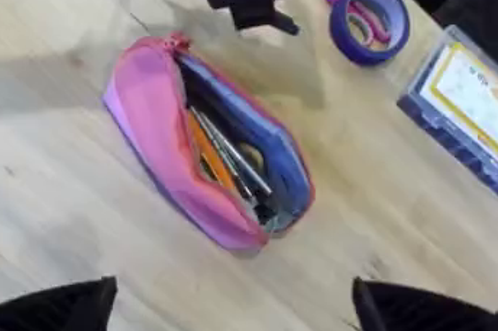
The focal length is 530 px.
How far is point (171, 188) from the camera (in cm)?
50.5
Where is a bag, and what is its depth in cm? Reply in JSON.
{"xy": [170, 97], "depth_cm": 45.3}
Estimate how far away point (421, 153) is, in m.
0.649
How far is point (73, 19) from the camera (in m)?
0.531
